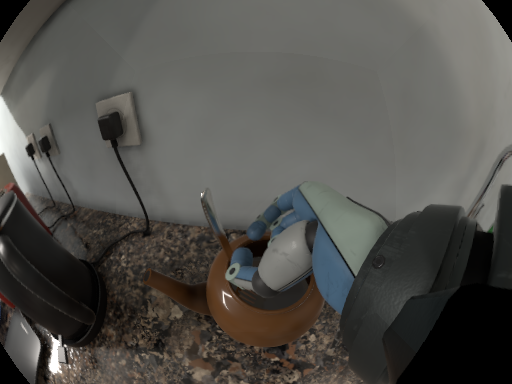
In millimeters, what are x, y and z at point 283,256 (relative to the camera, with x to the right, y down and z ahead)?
(12, 29, 75)

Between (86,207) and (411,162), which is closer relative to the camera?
(411,162)

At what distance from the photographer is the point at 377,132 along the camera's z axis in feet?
0.67

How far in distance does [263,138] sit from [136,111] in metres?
0.19

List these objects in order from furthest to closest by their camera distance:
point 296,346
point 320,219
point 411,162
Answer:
1. point 411,162
2. point 296,346
3. point 320,219

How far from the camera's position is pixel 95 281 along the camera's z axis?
7.72 inches

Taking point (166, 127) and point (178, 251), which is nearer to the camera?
point (166, 127)

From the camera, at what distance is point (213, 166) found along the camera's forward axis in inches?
10.10

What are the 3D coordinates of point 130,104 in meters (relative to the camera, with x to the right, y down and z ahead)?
(-0.176, -0.123, 0.186)

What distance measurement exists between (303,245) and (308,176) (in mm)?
200

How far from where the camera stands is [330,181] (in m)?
0.26

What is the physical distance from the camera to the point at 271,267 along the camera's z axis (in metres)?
0.08

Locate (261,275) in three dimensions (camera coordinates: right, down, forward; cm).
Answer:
(0.3, 4.2, 8.4)

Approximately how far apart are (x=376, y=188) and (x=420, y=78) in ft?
0.66

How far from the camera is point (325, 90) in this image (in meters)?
0.18

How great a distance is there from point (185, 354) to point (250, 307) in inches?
6.08

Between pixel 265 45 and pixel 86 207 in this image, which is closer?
pixel 265 45

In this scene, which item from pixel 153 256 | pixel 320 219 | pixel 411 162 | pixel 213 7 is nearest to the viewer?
pixel 320 219

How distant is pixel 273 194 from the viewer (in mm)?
283

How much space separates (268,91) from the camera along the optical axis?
0.614ft

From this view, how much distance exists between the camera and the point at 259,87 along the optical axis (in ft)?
0.61

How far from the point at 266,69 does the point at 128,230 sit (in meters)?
0.39

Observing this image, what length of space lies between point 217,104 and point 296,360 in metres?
0.35
